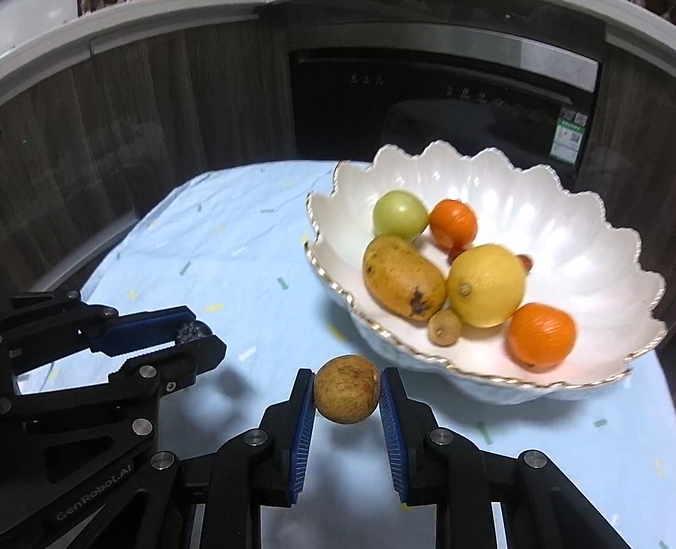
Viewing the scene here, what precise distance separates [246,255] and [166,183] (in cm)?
38.6

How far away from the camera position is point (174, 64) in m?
0.42

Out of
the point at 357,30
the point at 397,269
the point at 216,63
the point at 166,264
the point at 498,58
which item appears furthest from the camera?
the point at 216,63

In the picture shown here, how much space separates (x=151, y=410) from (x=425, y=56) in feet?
1.82

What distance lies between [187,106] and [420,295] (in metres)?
0.56

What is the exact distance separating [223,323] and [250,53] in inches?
23.64

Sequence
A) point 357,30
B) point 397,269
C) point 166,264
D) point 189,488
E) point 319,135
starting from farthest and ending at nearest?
point 319,135 → point 357,30 → point 166,264 → point 397,269 → point 189,488

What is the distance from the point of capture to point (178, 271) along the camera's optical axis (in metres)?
0.27

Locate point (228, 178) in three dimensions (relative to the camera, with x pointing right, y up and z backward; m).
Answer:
(-0.152, 0.136, -0.408)

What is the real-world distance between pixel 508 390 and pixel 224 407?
0.520 ft

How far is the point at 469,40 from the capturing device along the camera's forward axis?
1.139 feet

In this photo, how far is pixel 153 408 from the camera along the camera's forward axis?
0.291 feet

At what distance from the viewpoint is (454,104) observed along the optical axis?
43.5 centimetres

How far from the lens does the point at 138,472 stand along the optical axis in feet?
0.18

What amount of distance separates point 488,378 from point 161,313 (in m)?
0.15

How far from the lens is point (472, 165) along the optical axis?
30.1cm

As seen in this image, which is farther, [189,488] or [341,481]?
[341,481]

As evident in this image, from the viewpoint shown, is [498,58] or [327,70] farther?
[327,70]

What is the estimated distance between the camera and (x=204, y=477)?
2.48 inches

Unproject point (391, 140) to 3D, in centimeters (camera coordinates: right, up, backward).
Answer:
(9.9, 25.5, -55.3)

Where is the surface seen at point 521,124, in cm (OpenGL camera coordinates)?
(27.5, 23.4, -38.2)

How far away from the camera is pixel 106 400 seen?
0.08 meters
